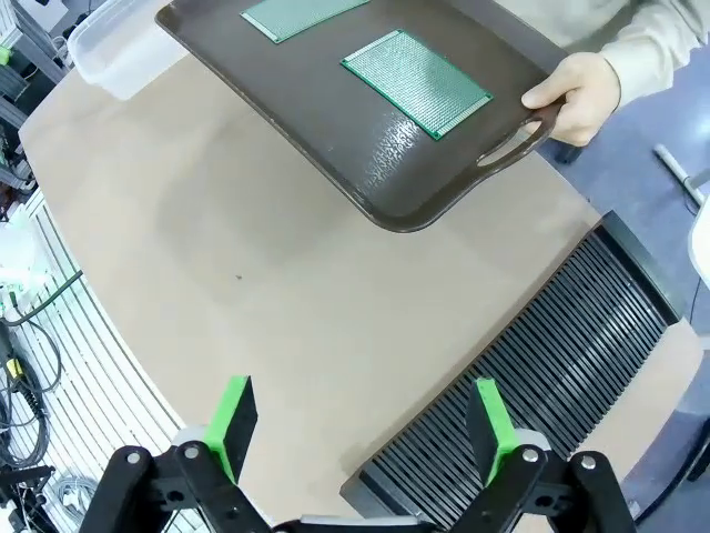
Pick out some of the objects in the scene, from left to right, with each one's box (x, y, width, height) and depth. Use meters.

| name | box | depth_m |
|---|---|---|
| clear plastic container | [0, 205, 51, 111] | 0.629 |
| clear plastic container | [68, 0, 119, 100] | 0.586 |
| black slotted rack | [342, 213, 340, 314] | 0.433 |
| green circuit board | [342, 30, 151, 110] | 0.315 |

